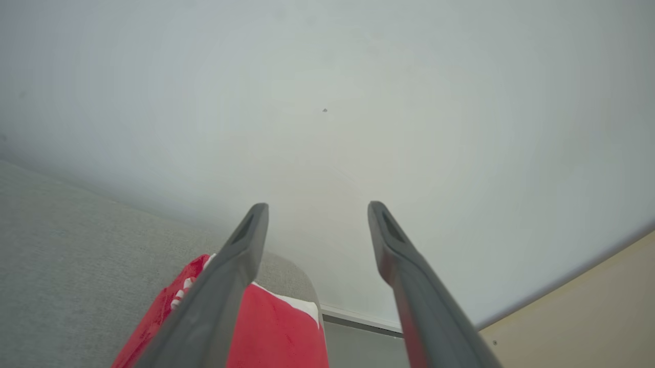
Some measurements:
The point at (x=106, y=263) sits 230 millimeters from the camera.
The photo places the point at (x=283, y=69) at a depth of 354 millimeters.
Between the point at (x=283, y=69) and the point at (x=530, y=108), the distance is 411 millimeters.
